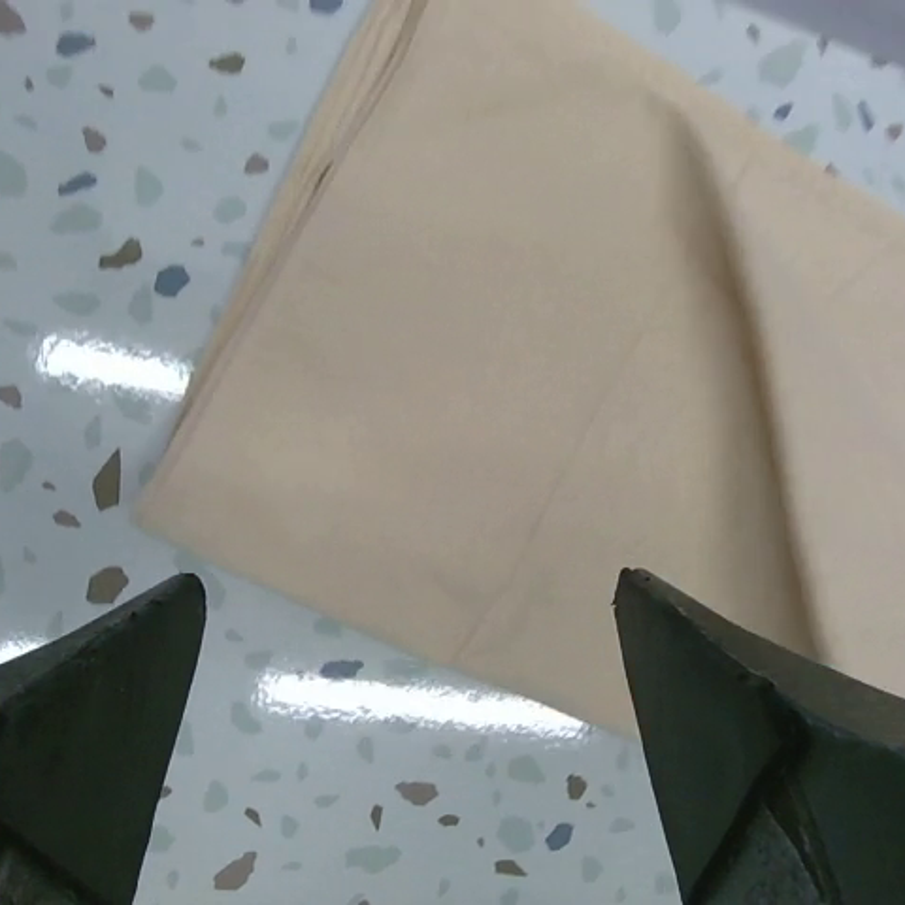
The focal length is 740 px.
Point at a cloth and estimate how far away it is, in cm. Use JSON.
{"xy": [559, 330], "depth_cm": 35.8}
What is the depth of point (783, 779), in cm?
7.8
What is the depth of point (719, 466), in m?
0.379
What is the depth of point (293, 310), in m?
0.330
